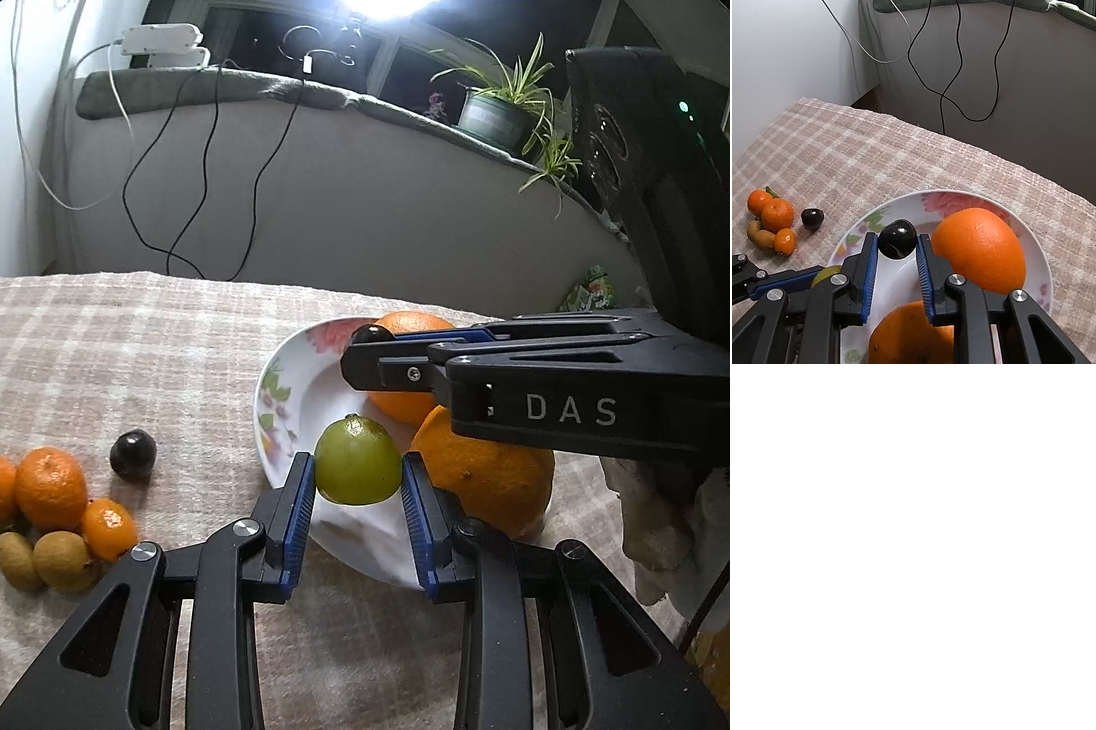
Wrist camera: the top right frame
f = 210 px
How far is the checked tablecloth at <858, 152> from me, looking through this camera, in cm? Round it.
27 centimetres
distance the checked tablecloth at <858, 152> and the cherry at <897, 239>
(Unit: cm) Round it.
18 centimetres
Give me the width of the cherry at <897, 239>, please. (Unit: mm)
25 millimetres
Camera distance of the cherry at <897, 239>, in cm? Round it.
11 centimetres
